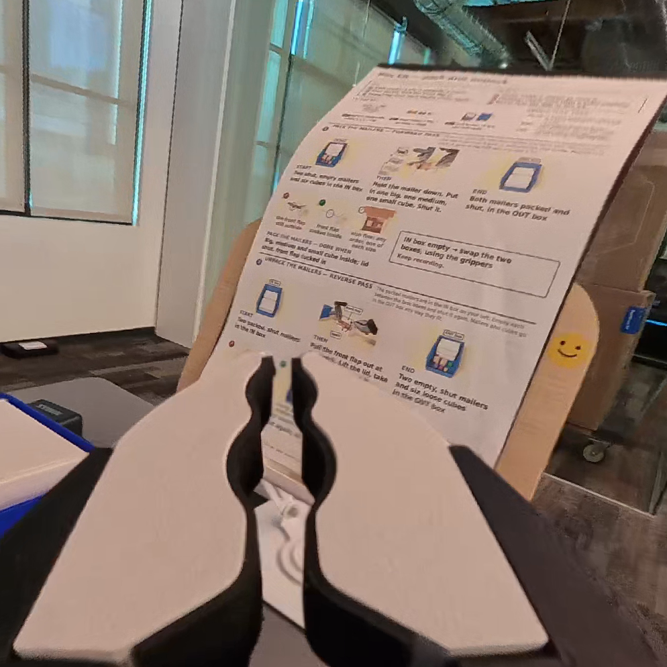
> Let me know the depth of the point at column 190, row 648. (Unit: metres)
about 0.063 metres
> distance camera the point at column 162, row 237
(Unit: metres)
about 3.736 metres
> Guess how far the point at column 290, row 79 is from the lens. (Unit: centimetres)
about 458.2 centimetres
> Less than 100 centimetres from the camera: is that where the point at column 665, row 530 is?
no
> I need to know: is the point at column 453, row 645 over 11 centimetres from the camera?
no
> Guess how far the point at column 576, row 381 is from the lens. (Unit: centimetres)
about 38.7 centimetres
